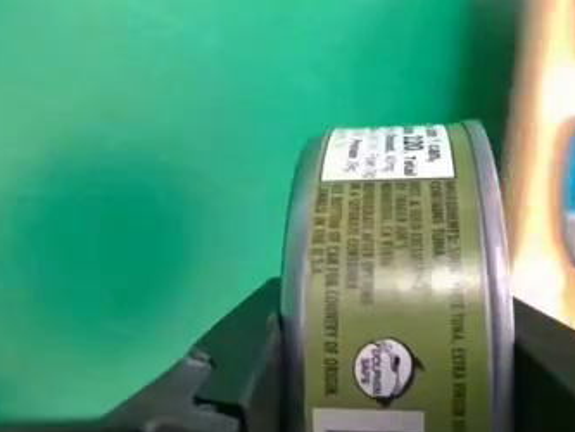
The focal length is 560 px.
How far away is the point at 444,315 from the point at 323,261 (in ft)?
0.06

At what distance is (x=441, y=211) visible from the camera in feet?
0.28

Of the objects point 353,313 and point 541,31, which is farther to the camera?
point 541,31

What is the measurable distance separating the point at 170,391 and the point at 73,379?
0.11 metres

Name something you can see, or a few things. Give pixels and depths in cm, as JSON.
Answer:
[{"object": "olive-sided tin", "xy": [399, 317], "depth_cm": 7.8}]

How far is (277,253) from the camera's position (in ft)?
0.69

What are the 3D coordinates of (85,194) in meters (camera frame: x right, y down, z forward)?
(-0.056, -0.006, 0.162)

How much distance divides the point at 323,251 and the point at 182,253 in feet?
0.35

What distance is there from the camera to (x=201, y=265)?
0.616 ft

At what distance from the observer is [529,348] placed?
75 mm

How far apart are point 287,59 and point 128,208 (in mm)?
82

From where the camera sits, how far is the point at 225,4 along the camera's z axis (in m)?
0.19

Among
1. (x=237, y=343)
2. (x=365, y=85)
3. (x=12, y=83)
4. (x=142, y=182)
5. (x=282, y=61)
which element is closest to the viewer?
(x=237, y=343)

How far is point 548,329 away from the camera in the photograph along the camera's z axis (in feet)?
0.26

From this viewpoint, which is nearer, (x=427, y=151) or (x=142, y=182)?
(x=427, y=151)

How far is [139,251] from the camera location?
0.17 meters

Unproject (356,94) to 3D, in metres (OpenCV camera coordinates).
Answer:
(0.029, -0.051, 0.234)

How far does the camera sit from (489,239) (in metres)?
0.08
